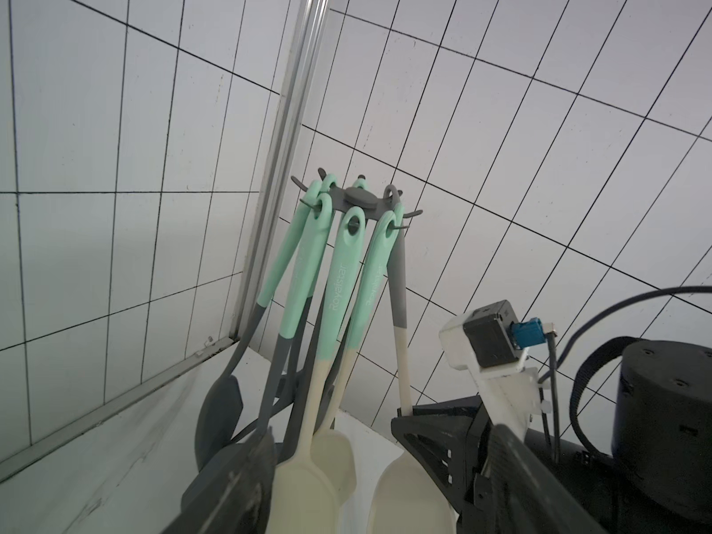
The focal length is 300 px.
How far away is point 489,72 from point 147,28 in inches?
16.15

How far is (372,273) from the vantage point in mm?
236

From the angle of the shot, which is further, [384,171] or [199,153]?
[384,171]

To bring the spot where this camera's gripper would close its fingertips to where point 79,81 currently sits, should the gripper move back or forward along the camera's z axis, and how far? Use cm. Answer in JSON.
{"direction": "forward", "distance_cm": 20.5}

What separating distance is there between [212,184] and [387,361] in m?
0.421

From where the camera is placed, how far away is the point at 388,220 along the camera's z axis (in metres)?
0.239

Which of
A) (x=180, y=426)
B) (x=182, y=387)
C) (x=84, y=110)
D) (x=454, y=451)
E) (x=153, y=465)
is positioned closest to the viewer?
(x=454, y=451)

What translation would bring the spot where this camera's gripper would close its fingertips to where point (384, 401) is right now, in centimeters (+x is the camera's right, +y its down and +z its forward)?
(5.3, 20.3, 50.5)

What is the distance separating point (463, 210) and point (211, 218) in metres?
0.415

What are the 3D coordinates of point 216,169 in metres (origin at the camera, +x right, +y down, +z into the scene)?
(-0.214, -0.143, 0.483)

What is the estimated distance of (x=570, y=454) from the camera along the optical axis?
17.7 cm

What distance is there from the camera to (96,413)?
433mm

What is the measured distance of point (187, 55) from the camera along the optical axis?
1.216ft

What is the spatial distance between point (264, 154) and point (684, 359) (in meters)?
0.581

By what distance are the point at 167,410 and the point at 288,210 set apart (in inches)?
14.11

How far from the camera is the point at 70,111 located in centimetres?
30.3

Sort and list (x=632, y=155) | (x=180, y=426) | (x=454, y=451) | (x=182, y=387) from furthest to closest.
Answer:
(x=182, y=387), (x=180, y=426), (x=632, y=155), (x=454, y=451)

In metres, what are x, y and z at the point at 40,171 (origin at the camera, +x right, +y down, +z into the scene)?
(-0.295, -0.084, 0.305)

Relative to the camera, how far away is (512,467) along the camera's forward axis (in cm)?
7.1

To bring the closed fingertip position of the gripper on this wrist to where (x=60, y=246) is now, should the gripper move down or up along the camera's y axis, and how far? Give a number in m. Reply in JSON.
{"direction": "up", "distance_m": 0.071}

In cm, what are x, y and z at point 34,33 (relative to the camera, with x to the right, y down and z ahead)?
(-25.9, -17.7, 26.4)

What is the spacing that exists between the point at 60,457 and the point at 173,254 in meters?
0.259

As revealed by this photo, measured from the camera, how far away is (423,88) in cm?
44.5

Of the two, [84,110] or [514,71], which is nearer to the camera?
[84,110]

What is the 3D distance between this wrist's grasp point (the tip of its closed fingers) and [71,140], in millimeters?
396

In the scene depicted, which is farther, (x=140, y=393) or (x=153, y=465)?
(x=140, y=393)

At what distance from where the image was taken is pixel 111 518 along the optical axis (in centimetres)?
34.7
